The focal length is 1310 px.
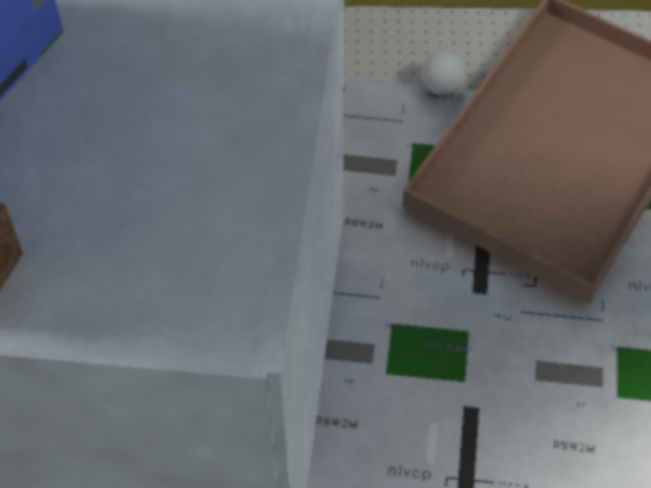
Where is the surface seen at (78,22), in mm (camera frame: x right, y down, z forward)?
(-150, -135, 803)

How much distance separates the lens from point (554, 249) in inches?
41.93

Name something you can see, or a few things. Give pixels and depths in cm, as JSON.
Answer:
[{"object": "ball", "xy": [443, 72], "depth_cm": 112.4}, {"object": "tray", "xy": [562, 146], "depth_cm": 112.1}]

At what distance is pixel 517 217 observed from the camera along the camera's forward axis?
1.082m

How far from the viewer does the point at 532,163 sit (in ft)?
3.646

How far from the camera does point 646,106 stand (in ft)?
3.753

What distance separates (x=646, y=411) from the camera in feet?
3.248

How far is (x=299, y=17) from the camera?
2.640 ft

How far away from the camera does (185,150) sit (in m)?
0.751

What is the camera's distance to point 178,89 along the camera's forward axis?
77.5 cm

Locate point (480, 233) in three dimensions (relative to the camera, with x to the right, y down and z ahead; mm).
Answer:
(126, -8, 1055)
